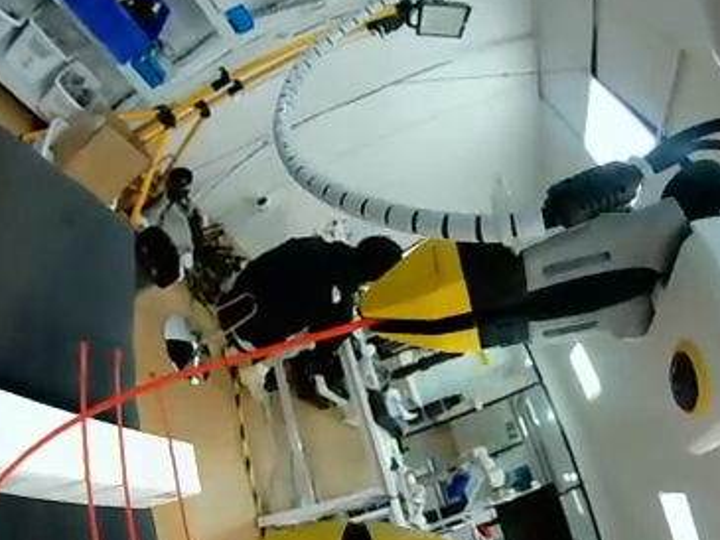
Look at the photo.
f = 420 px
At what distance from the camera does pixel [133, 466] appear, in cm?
32.9cm.

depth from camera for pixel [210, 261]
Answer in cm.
Pixel [210, 261] sits about 260.2cm away.

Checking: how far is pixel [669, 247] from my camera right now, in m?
0.116m.

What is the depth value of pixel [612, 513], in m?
That's 3.862m.

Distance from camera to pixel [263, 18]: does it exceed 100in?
No

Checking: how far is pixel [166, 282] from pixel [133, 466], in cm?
~146.0cm

